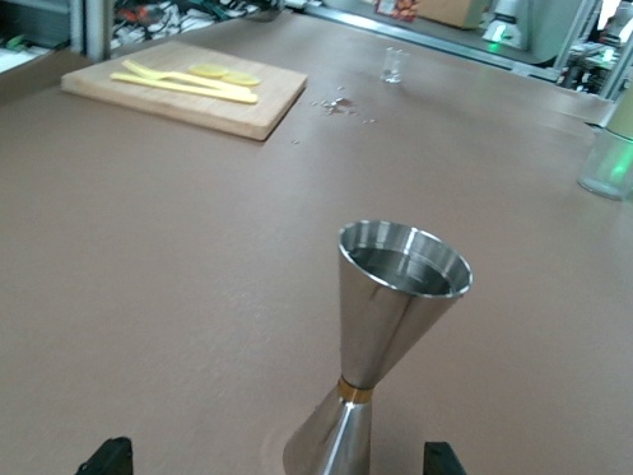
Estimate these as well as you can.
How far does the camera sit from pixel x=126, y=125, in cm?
52.0 centimetres

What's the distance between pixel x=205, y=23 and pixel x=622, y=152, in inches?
38.4 inches

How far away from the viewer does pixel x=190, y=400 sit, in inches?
9.2 inches

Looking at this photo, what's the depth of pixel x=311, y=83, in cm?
89.1 centimetres

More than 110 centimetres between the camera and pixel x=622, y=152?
no

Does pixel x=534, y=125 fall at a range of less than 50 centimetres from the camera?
no

